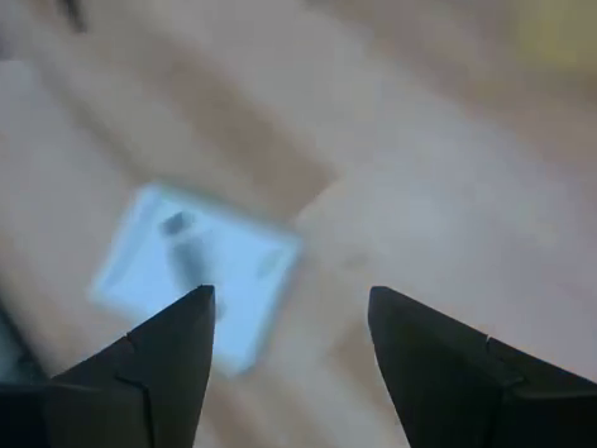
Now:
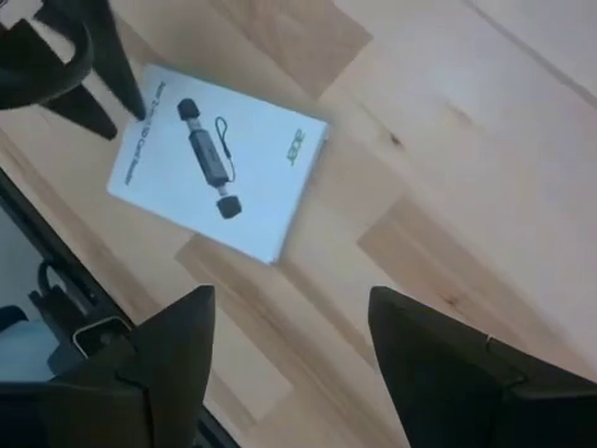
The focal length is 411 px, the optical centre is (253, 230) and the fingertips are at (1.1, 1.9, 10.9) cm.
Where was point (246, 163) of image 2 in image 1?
[224, 274]
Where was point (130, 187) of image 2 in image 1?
[114, 289]
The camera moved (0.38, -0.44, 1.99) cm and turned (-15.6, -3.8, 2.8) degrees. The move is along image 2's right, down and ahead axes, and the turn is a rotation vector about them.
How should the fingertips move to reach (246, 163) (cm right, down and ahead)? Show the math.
Same point in image 1: (224, 274)
Lens distortion: small
Corrected for the turn = (224, 274) rotated by (15.6, 3.8, -2.8) degrees = (251, 162)
Shift in x = 251 - 246 = 5 px, too small to triangulate
Depth by eye ≈ 23.9 cm
Right of the camera = (x - centre x) · depth / focal length = (246 - 253) · 23.9 / 411 = -0.4 cm
Down from the camera = (y - centre y) · depth / focal length = (163 - 230) · 23.9 / 411 = -3.9 cm
Offset = (right, down, depth) - fingertips = (-0.4, -3.9, 23.9) - (1.1, 1.9, 10.9) = (-1.5, -5.8, 13.0) cm
Between the fingers? no
